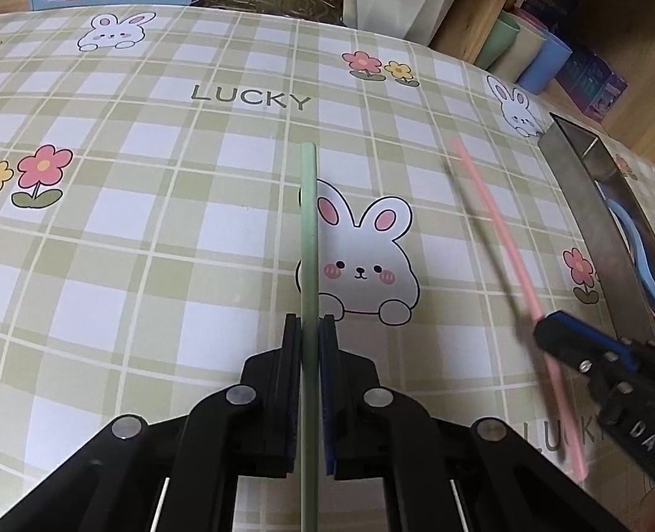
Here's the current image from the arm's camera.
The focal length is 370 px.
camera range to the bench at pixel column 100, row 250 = 166 millimetres
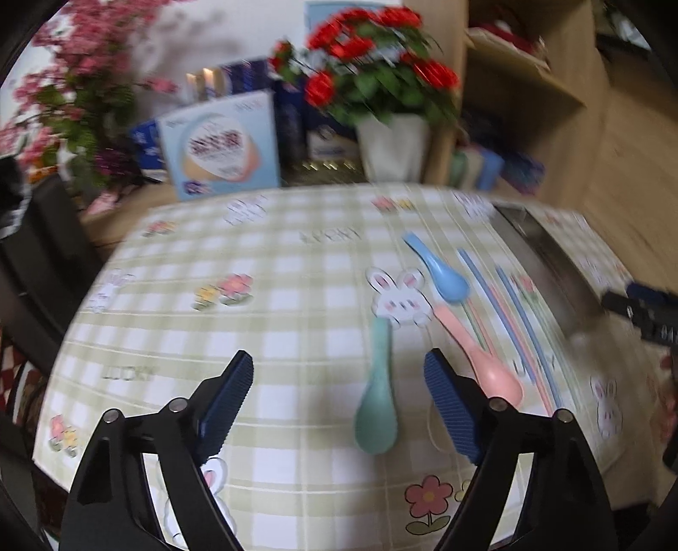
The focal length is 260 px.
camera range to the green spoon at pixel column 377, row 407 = 197 millimetres
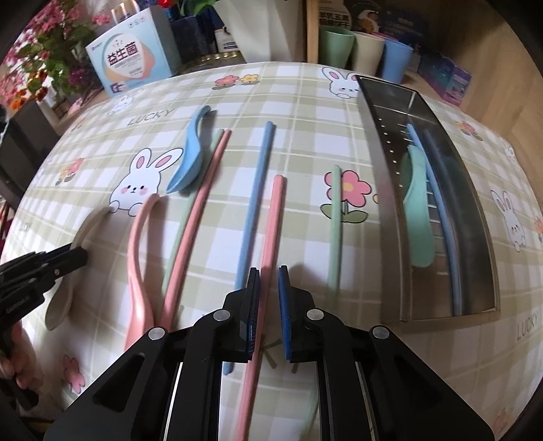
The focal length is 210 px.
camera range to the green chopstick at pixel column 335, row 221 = 150 millimetres
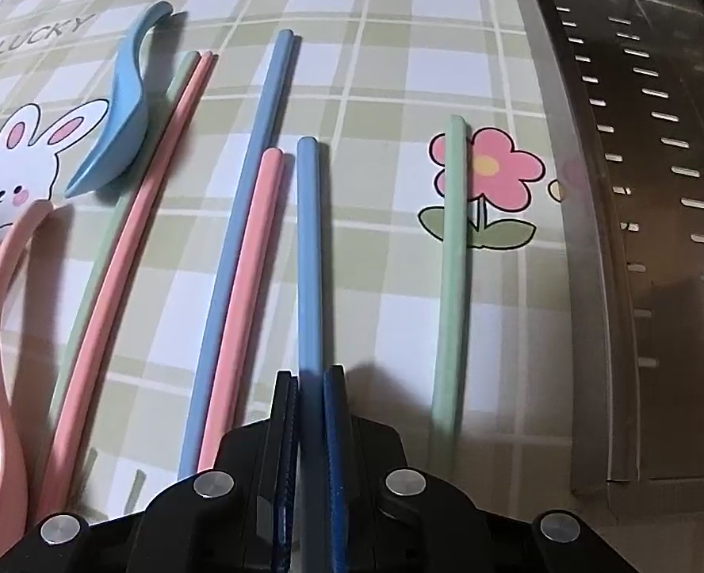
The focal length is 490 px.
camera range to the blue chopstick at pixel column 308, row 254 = 148 millimetres
